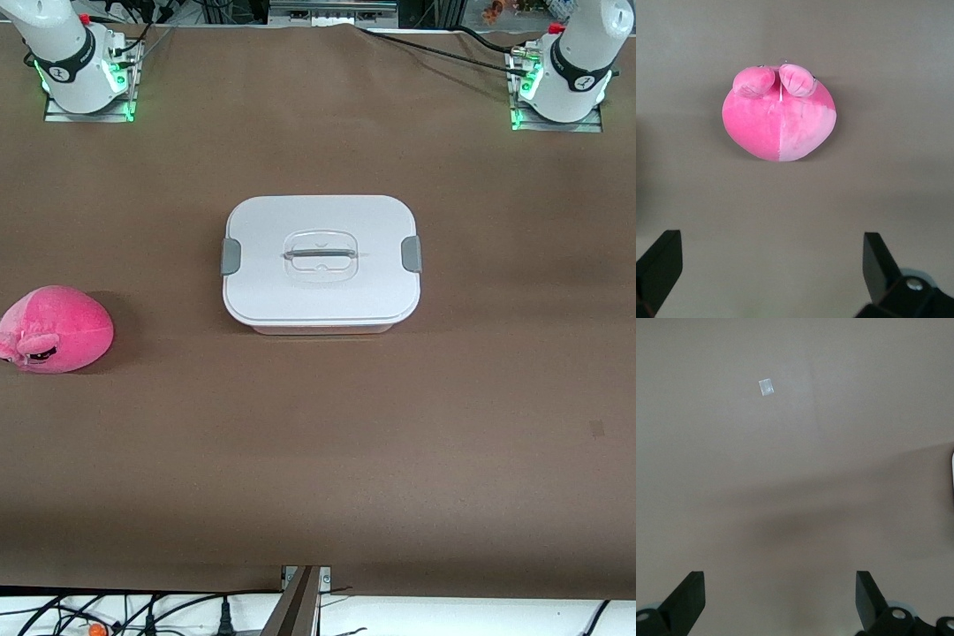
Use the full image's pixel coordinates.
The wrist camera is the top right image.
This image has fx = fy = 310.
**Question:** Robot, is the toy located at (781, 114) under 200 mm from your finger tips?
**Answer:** No

